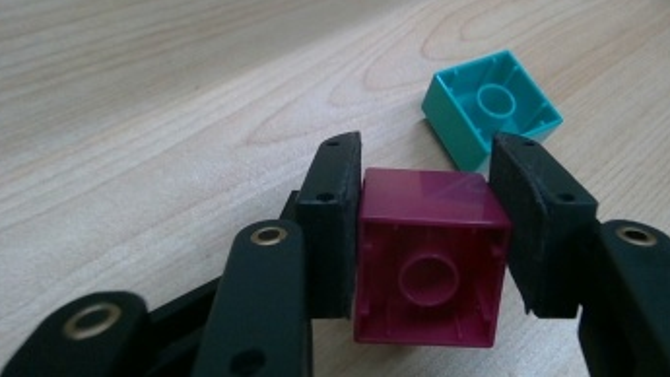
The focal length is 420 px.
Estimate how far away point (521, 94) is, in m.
0.14
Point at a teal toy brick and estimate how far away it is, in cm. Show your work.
Location: (486, 100)
Edges: (435, 133), (534, 84)
Apparent size = √((534 - 435)² + (133 - 84)²) = 110 px
True size ≈ 3.7 cm
Depth = focal length · true size / apparent size = 420 · 3.7 / 110 = 14.1 cm
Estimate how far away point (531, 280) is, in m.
0.08
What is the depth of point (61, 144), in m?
0.12
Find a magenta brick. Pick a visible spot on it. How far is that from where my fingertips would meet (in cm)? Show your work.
Where the fingertips would meet: pixel (420, 172), depth ≈ 11.4 cm
Magenta brick: pixel (434, 226), depth ≈ 8.6 cm
Forward = object depth - fingertip depth = 8.6 - 11.4 = -2.8 cm
Right of the fingertips ≈ 0.0 cm
Down from the fingertips ≈ 0.9 cm
Straight-line distance = √(forward² + right² + down²) = √((-2.8)² + 0.0² + 0.9²) = 2.9 cm
